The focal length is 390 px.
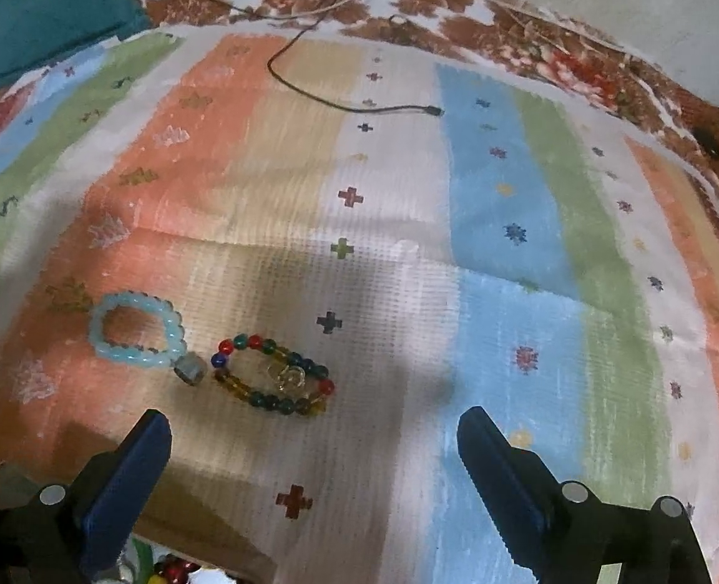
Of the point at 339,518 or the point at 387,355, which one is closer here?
the point at 339,518

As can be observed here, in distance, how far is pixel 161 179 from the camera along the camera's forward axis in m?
0.292

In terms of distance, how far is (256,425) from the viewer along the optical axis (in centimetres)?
20.3

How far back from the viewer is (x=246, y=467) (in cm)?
18.9

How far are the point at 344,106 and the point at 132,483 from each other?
0.397 meters

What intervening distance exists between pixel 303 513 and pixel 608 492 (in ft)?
0.692

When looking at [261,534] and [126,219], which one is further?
[126,219]

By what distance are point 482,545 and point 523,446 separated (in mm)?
68

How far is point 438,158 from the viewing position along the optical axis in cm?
34.9

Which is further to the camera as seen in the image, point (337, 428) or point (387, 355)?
point (387, 355)

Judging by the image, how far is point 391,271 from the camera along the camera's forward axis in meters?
0.265

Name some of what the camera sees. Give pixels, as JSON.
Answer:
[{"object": "multicoloured bead bracelet", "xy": [273, 375]}, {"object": "light blue bead bracelet", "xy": [137, 330]}]

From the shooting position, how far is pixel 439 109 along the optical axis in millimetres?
404

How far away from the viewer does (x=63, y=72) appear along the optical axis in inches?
15.04

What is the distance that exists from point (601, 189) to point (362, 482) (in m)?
0.420

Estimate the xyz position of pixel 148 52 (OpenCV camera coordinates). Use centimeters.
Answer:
(-30.2, -36.8, 42.9)

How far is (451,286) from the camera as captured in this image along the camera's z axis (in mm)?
261

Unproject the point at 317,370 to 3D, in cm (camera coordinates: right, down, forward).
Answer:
(-2.5, 4.7, 22.4)
